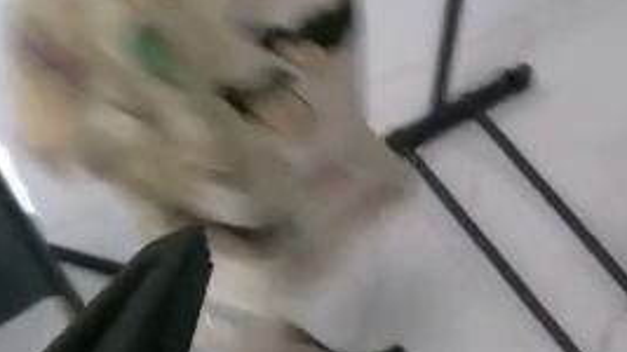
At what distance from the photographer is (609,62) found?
127.9 centimetres

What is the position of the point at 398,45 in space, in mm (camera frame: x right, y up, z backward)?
(148, 219, -1310)

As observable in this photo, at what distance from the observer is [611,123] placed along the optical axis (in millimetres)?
1214

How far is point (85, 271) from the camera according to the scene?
109.5cm

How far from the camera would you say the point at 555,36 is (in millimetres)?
1316

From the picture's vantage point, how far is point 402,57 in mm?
1299

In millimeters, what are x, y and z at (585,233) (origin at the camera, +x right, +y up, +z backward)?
(414, -85, -1106)

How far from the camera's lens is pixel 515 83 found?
1.241m

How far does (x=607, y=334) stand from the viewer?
1028mm

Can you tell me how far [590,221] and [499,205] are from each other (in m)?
0.145

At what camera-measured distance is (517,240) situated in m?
1.113

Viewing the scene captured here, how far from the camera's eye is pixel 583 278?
3.527ft

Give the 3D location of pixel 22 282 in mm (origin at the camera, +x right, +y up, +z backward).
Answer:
(-205, -78, -575)

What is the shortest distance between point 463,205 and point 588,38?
0.415 metres
